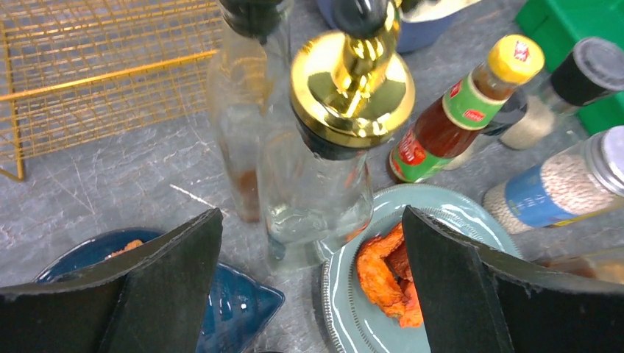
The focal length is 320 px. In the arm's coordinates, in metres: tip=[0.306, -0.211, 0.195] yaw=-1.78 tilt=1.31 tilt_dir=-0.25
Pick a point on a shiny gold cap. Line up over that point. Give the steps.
Shiny gold cap: at (352, 82)
Where the gripper would land: (312, 218)
Error right in the picture ~ -0.001 m
Error up in the picture ~ 0.010 m
Picture right, in the arm's axes = (cos(yaw), sin(yaw)) = (cos(-1.78), sin(-1.78)) = (-0.208, -0.978)
Picture up, in the arm's axes = (-sin(yaw), cos(yaw)) = (0.978, -0.208)
Move = error right * picture right + error up * picture up = -0.001 * (-0.208, -0.978) + 0.010 * (0.978, -0.208) = (0.010, -0.001) m
Target = tip + move = (0.306, -0.211) + (0.010, -0.001) = (0.316, -0.212) m
Distance to move = sqrt(0.010**2 + (-0.001)**2) = 0.010 m
Lined up before the move (within 0.02 m)? 0.010 < 0.02, so yes
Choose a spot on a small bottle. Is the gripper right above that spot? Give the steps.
Small bottle: at (451, 121)
Where the gripper would land: (312, 218)
Error right in the picture ~ 0.121 m
Error up in the picture ~ 0.102 m
Picture right, in the arm's axes = (cos(yaw), sin(yaw)) = (cos(-1.78), sin(-1.78)) = (-0.208, -0.978)
Picture up, in the arm's axes = (-sin(yaw), cos(yaw)) = (0.978, -0.208)
Move = error right * picture right + error up * picture up = 0.121 * (-0.208, -0.978) + 0.102 * (0.978, -0.208) = (0.075, -0.140) m
Target = tip + move = (0.306, -0.211) + (0.075, -0.140) = (0.381, -0.351) m
Distance to move = sqrt(0.075**2 + (-0.140)**2) = 0.159 m
Lined up (within 0.02 m)? 0.159 >= 0.02, so no
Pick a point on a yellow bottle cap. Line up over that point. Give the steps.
Yellow bottle cap: at (516, 54)
Where the gripper would land: (312, 218)
Error right in the picture ~ 0.132 m
Error up in the picture ~ 0.111 m
Picture right, in the arm's axes = (cos(yaw), sin(yaw)) = (cos(-1.78), sin(-1.78)) = (-0.208, -0.978)
Picture up, in the arm's axes = (-sin(yaw), cos(yaw)) = (0.978, -0.208)
Move = error right * picture right + error up * picture up = 0.132 * (-0.208, -0.978) + 0.111 * (0.978, -0.208) = (0.081, -0.152) m
Target = tip + move = (0.306, -0.211) + (0.081, -0.152) = (0.387, -0.363) m
Distance to move = sqrt(0.081**2 + (-0.152)**2) = 0.172 m
Lined up before the move (within 0.02 m)? 0.172 >= 0.02, so no
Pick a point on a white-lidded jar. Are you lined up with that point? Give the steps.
White-lidded jar: at (570, 187)
Where the gripper would land: (312, 218)
Error right in the picture ~ 0.233 m
Error up in the picture ~ 0.058 m
Picture right, in the arm's axes = (cos(yaw), sin(yaw)) = (cos(-1.78), sin(-1.78)) = (-0.208, -0.978)
Picture up, in the arm's axes = (-sin(yaw), cos(yaw)) = (0.978, -0.208)
Move = error right * picture right + error up * picture up = 0.233 * (-0.208, -0.978) + 0.058 * (0.978, -0.208) = (0.008, -0.240) m
Target = tip + move = (0.306, -0.211) + (0.008, -0.240) = (0.314, -0.451) m
Distance to move = sqrt(0.008**2 + (-0.240)**2) = 0.240 m
Lined up (within 0.02 m)? 0.240 >= 0.02, so no
